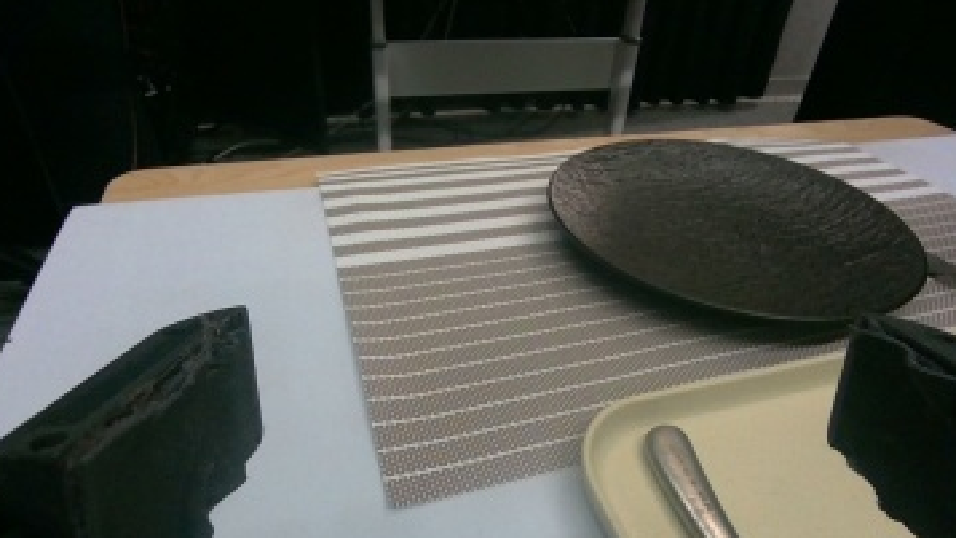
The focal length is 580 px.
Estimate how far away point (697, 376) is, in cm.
25.8
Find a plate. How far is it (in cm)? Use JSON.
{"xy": [740, 231], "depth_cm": 34.7}
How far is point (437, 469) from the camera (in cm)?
21.1
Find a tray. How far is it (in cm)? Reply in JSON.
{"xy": [751, 416], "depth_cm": 23.6}
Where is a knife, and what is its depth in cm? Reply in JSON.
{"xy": [673, 461], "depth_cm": 21.1}
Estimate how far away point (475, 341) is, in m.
0.268
